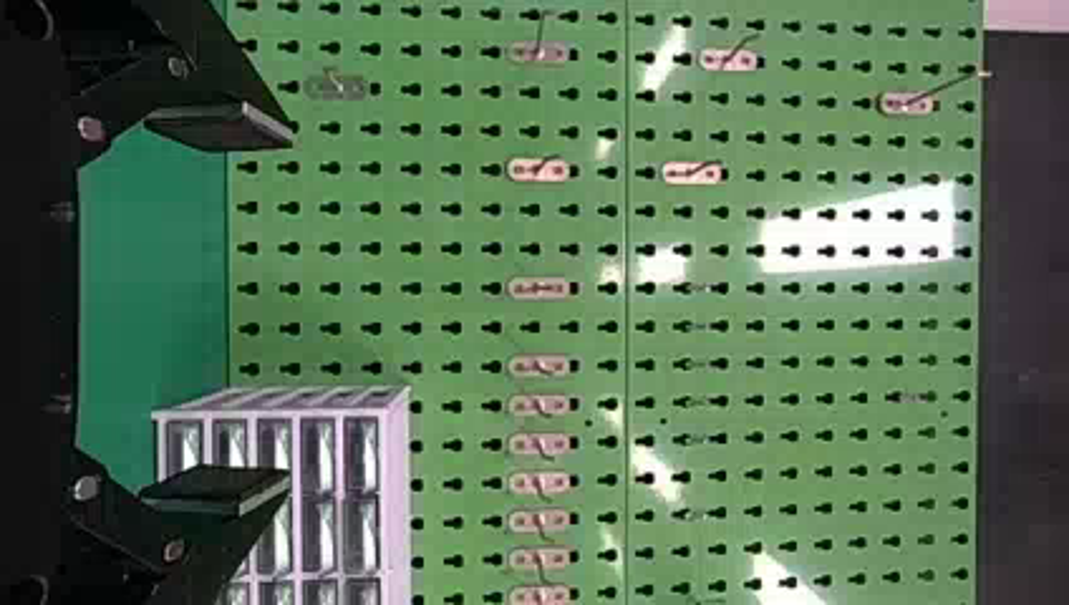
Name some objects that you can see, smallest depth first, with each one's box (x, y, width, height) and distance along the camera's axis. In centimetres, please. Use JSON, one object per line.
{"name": "white plastic drawer cabinet", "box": [154, 386, 257, 219], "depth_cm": 51.7}
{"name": "green metal pegboard", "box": [229, 0, 752, 605], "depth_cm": 69.8}

